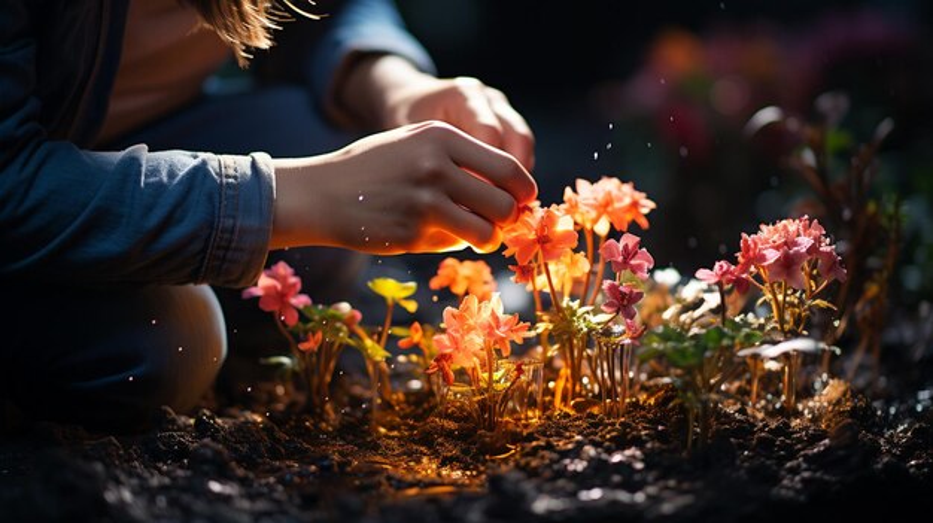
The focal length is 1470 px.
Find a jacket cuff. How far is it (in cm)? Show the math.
Pixel: (242, 221)
Edge pixels: (230, 286), (254, 154)
Span in pixels = √((254 - 230)² + (286 - 154)²) = 134 px
True span ≈ 9.5 cm
Depth = focal length × true span / span in pixels = 1470 × 9.5 / 134 = 104.2 cm
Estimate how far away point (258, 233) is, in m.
1.034
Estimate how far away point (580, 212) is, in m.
1.117
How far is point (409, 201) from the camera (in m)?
1.031
